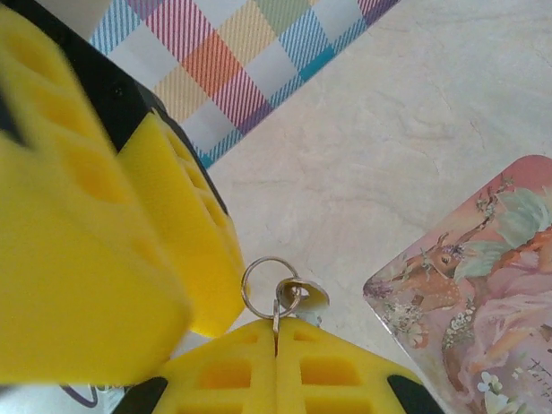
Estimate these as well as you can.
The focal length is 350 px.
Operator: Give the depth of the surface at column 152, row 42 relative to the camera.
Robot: That's 598 mm.
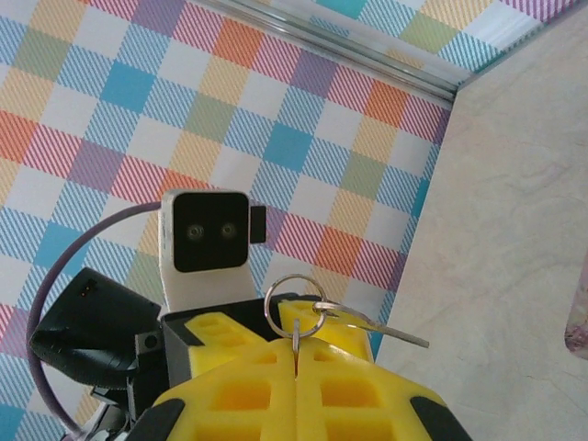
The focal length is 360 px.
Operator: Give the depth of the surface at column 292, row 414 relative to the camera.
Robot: That's 59 mm.
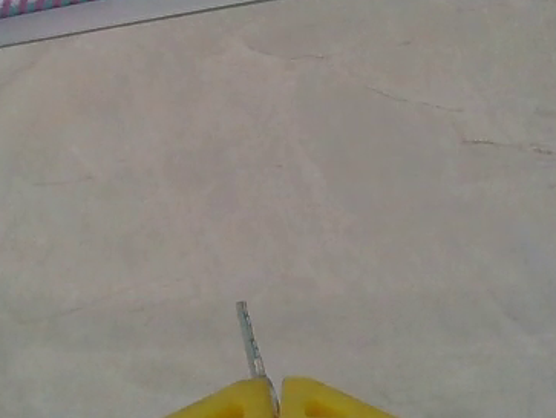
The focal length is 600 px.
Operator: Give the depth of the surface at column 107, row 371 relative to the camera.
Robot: That's 254 mm.
